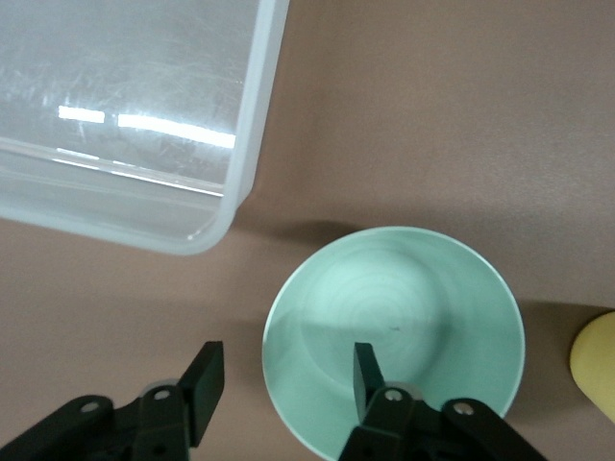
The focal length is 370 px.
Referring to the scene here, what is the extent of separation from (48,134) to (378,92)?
17.5 centimetres

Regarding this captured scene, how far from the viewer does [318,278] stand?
8.15 inches

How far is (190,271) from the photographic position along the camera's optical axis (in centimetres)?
20.7

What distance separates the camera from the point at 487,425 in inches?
3.86

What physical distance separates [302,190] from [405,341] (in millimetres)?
105

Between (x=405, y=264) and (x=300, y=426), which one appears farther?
(x=405, y=264)

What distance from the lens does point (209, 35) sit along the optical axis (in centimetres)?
18.9

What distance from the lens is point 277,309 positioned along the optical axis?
17.7 cm

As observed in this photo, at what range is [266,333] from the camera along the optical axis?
0.558 feet

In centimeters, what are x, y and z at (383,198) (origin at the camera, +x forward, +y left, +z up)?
(20.4, -4.0, 2.0)

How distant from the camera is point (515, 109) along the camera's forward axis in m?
0.198

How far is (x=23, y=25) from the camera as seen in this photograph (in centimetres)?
18.7

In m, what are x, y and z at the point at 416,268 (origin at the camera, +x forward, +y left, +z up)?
(0.206, -0.059, -0.019)

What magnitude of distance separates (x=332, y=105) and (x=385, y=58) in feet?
0.121

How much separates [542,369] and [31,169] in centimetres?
30.1

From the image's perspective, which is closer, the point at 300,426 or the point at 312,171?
the point at 300,426
